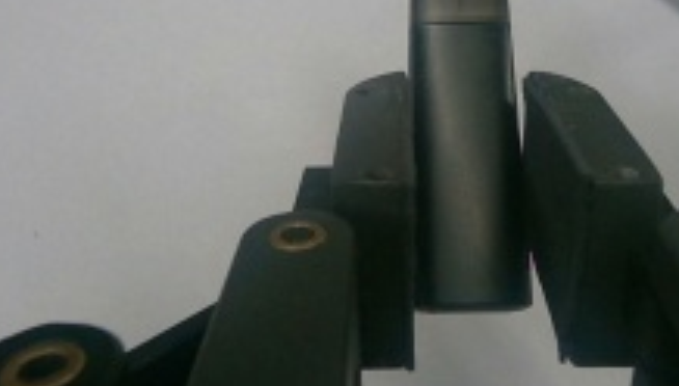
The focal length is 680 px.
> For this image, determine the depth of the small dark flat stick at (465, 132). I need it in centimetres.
About 10.4 centimetres
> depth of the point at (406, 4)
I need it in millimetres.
About 197 millimetres
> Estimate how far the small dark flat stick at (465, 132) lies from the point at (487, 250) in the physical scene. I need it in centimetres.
About 1.9 centimetres
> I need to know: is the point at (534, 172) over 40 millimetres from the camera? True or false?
True
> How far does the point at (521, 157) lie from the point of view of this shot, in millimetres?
About 102 millimetres
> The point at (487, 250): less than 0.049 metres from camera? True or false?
False
